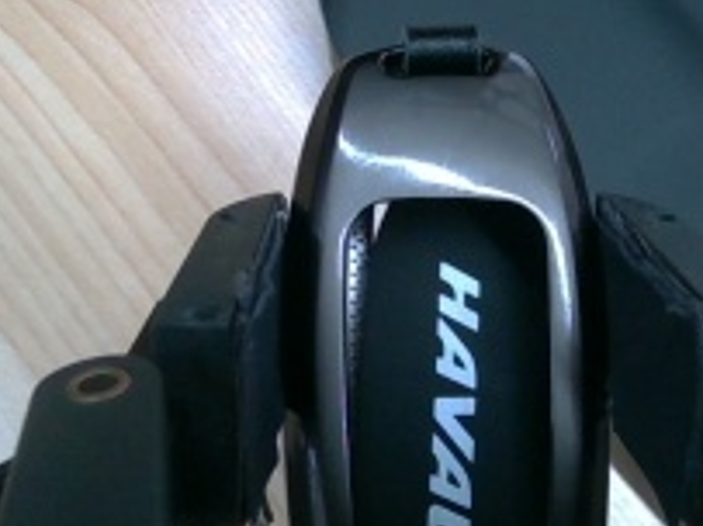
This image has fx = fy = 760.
camera depth of the glossy dark oval key fob at pixel (441,351) (mm)	85
camera depth of point (420,133) (mm)	91
measured depth of point (70,112) (mm)	219
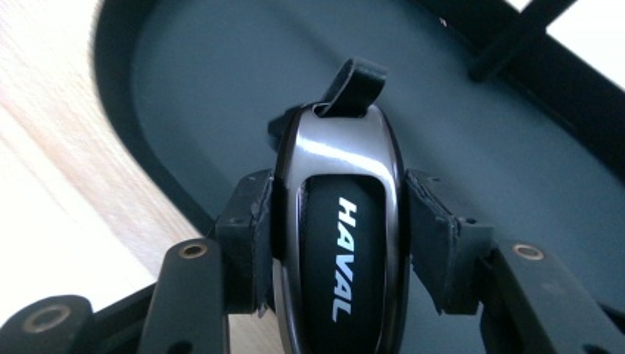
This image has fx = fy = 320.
camera depth of the car key fob at pixel (339,236) (mm)	86
camera depth of the oval tray at pixel (221,89) (mm)	160
measured depth of point (217,42) (mm)	164
